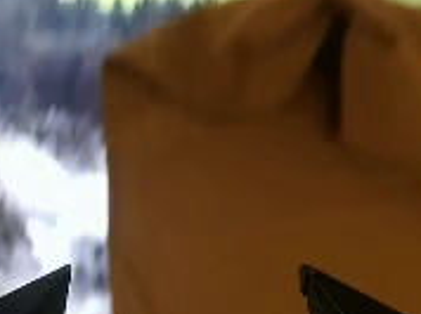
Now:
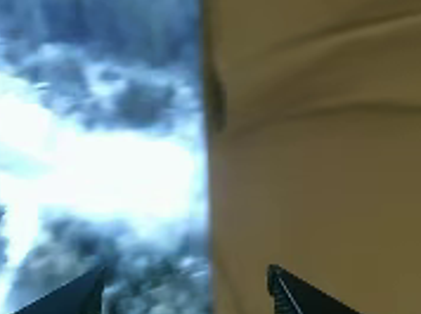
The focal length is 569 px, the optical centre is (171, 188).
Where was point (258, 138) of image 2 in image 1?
[182, 288]
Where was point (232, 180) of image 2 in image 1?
out of view
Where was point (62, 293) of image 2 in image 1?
on the gripper
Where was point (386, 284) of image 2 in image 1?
out of view
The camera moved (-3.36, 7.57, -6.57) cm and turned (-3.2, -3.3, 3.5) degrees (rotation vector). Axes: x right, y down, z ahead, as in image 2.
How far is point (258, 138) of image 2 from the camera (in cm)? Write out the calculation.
Same point in image 1: (182, 288)
Lens distortion: small
Corrected for the turn = (182, 288) rotated by (3.2, 3.3, -3.5) degrees = (220, 254)
Disparity in y = 254 - 138 = 116 px
Pixels from centre = 254 - 188 = 66 px
Depth = (focal length × move down - pixels from centre × move ahead) / disparity = (569 × 7.57 - 66 × (-6.57)) / 116 = (4307.33 - (-433.62)) / 116 = 4740.95 / 116 = 40.9 cm
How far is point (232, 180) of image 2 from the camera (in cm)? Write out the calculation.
Same point in image 1: out of view, so can't triangulate
Depth ≈ 40.4 cm
